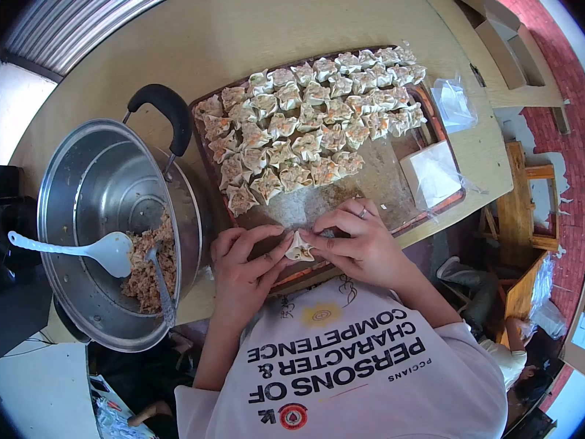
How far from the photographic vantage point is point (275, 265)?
0.899ft

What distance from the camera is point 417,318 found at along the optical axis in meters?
0.219

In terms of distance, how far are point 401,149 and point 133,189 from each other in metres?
0.420

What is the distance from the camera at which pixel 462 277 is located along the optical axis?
1.249 meters

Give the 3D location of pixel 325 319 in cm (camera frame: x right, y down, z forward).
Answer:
(3.9, 11.9, 24.6)

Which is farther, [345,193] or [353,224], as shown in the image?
[345,193]

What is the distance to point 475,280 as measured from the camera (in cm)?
116.5

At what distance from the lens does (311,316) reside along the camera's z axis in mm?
258

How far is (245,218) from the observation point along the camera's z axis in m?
0.294

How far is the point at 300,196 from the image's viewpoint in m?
0.293

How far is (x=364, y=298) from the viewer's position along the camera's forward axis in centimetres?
26.2

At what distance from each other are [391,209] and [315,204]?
0.112m

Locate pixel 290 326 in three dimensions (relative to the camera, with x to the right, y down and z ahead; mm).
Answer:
(-2, 127, 245)

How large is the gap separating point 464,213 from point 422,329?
0.246 meters

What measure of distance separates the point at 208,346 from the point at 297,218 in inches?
9.16

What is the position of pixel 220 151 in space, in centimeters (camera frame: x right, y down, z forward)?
(-9.1, -8.6, 26.4)

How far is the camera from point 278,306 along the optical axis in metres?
0.325

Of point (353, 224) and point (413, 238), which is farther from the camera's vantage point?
point (413, 238)

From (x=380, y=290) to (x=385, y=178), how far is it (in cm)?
15.6

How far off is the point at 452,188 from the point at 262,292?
31.0cm
